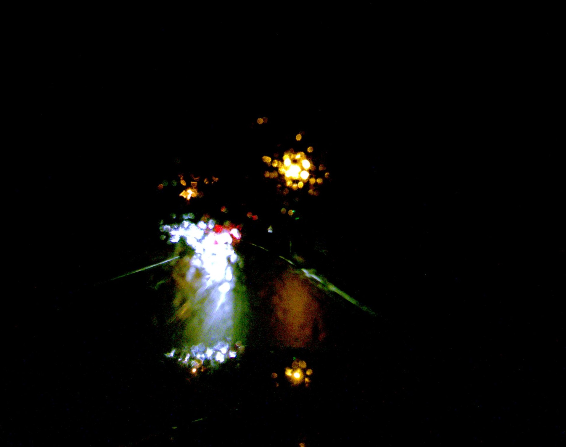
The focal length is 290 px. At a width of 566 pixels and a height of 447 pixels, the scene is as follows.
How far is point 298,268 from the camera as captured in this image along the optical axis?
1327 centimetres

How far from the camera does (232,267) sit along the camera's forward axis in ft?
44.8

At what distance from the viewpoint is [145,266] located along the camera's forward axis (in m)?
14.0

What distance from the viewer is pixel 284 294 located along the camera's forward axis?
7424 millimetres

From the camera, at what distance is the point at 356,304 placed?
6.45m

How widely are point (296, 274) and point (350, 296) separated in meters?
4.34

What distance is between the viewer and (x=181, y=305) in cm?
631

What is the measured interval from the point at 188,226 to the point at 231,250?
5.01 metres

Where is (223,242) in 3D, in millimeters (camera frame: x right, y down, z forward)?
(-5823, 1805, 28037)

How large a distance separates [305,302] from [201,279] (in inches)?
191

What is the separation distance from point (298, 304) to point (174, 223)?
851 inches

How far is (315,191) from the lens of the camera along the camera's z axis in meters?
36.4

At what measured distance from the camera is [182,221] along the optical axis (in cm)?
2562

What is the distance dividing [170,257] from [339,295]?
14519 mm

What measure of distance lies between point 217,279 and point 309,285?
3.27 metres

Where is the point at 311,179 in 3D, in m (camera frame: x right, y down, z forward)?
(3.56, -5.49, 36.98)

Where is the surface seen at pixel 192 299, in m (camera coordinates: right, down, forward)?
(-2.20, 1.84, 6.80)

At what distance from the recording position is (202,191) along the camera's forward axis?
25940mm
